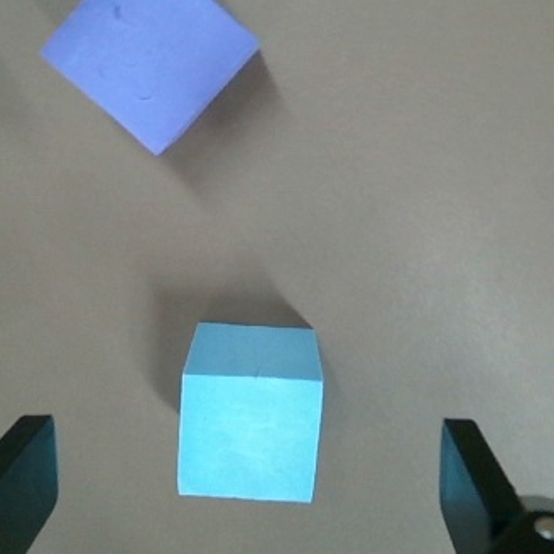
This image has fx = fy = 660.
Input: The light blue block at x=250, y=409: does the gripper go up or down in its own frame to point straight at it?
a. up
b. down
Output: b
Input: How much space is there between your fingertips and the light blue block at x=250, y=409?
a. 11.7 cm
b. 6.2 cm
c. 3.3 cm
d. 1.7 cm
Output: a
